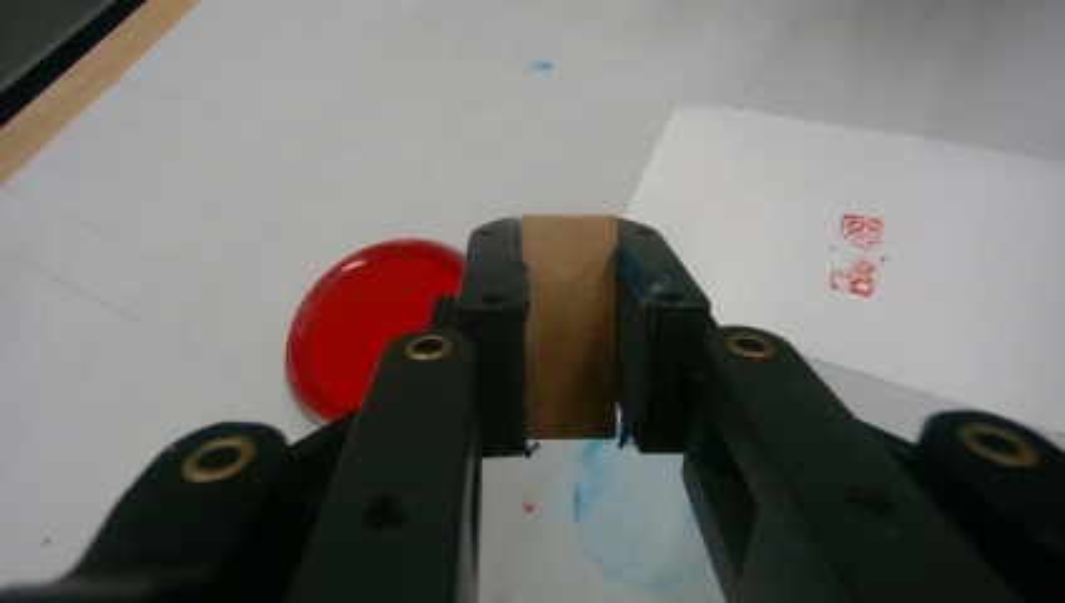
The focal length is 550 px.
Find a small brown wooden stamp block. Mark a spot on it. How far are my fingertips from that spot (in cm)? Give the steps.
Where the fingertips would meet: pixel (557, 278), depth: about 10.8 cm
Small brown wooden stamp block: pixel (571, 340), depth: about 9.5 cm
Forward = object depth - fingertip depth = 9.5 - 10.8 = -1.3 cm
Right of the fingertips: about 0.2 cm
Down from the fingertips: about 1.1 cm
Total distance = sqrt(forward^2 + right^2 + down^2) = sqrt((-1.3)^2 + 0.2^2 + 1.1^2) = 1.7 cm
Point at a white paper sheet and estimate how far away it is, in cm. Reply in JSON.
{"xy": [905, 302], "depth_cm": 18.0}
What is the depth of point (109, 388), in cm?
22.7
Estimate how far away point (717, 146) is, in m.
0.227
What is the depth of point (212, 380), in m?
0.219
